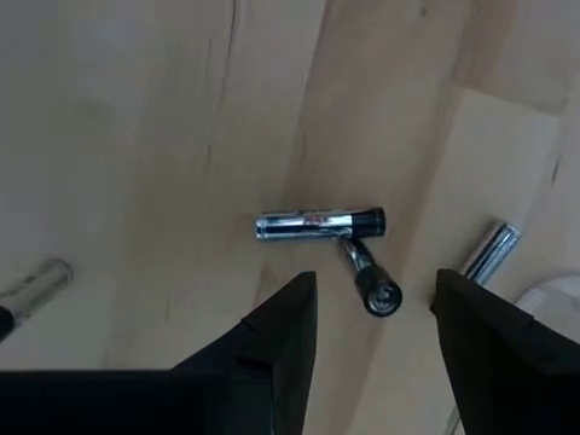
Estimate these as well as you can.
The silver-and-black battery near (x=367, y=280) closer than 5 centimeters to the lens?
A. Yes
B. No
B
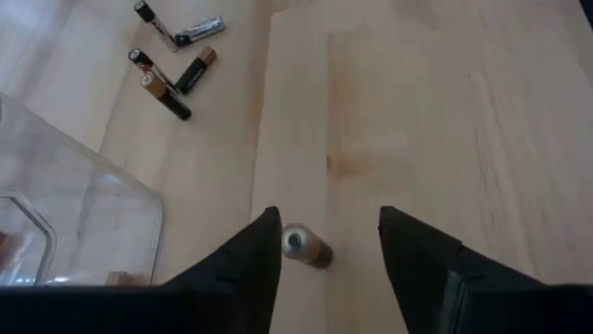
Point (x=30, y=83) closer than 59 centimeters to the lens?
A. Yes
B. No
A
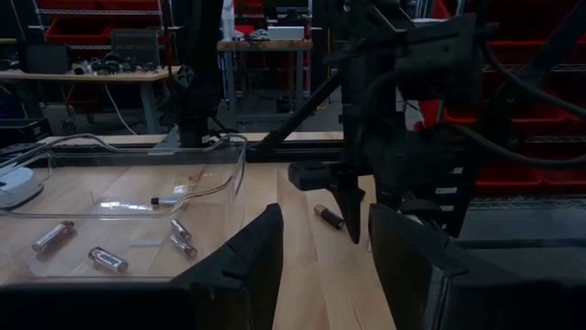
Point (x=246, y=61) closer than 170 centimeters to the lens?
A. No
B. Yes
A
